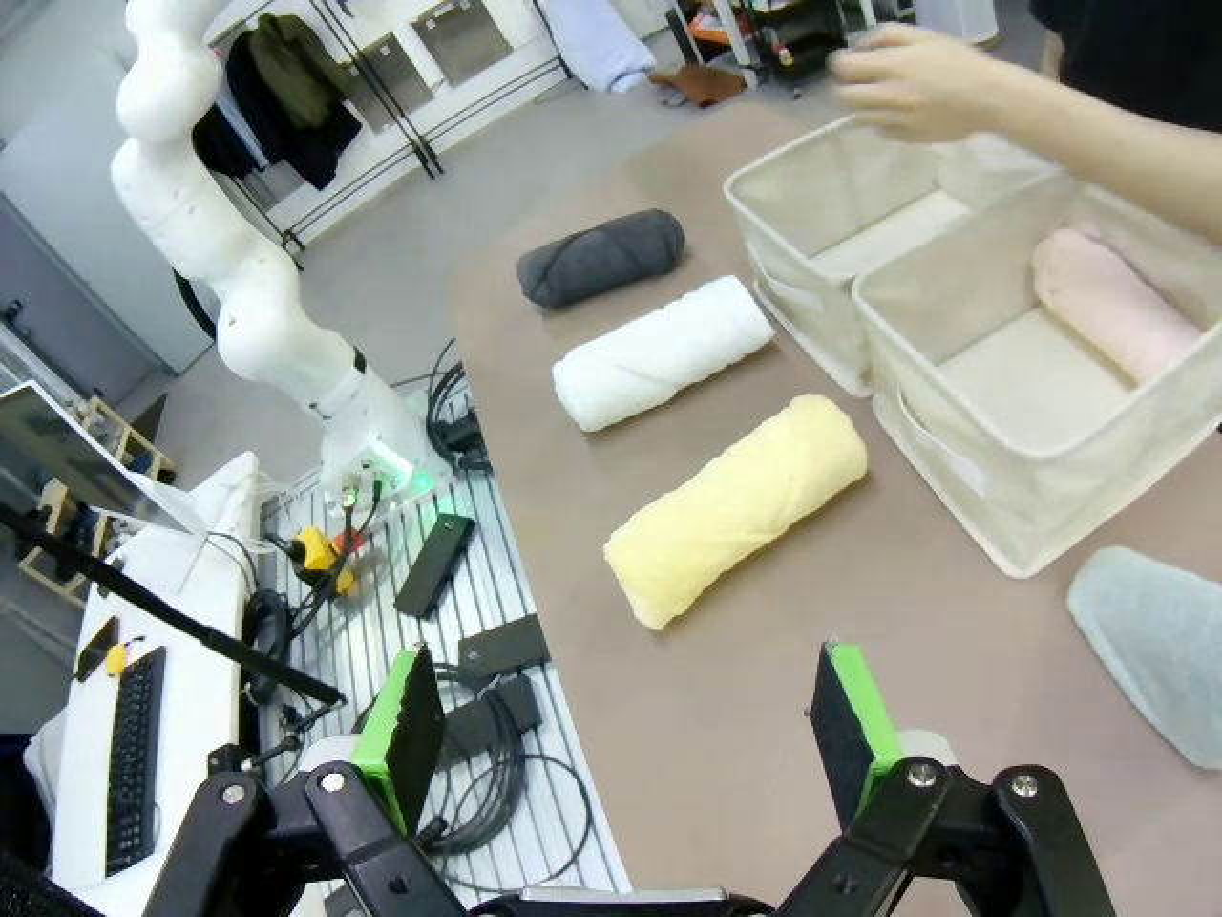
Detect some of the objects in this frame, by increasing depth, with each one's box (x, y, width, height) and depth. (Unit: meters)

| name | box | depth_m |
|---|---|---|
| light blue towel | [1067, 546, 155, 224] | 0.318 |
| pink rolled towel | [1033, 227, 168, 157] | 0.475 |
| beige fabric storage bin | [853, 176, 369, 403] | 0.508 |
| yellow rolled towel | [603, 395, 264, 235] | 0.518 |
| white rolled towel | [554, 275, 219, 157] | 0.660 |
| beige fabric storage bin | [724, 118, 328, 277] | 0.689 |
| computer monitor | [0, 382, 208, 155] | 0.791 |
| dark gray rolled towel | [517, 208, 168, 101] | 0.800 |
| black keyboard | [105, 648, 61, 229] | 0.859 |
| dark green jacket | [250, 15, 99, 113] | 3.088 |

